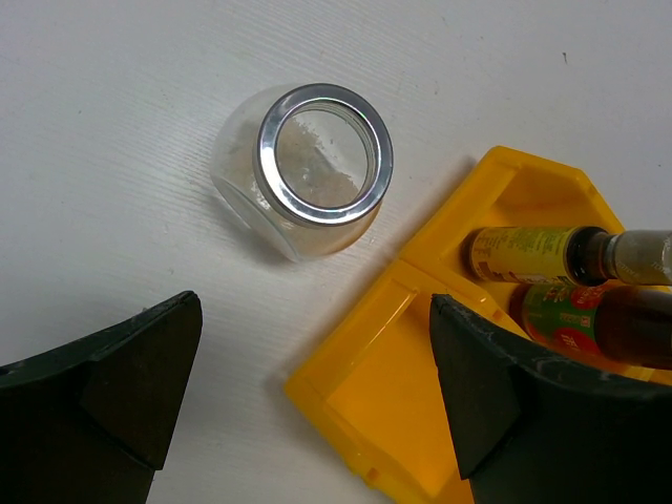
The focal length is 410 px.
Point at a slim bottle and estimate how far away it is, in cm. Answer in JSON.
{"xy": [586, 256], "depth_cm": 23.2}
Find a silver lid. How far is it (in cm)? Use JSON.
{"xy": [332, 99], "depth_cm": 19.5}
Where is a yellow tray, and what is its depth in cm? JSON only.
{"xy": [364, 389], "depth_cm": 31.1}
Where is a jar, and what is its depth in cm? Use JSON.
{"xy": [301, 165], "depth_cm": 19.6}
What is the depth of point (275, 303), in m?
0.29
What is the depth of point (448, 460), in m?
0.33
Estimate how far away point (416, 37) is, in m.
0.32
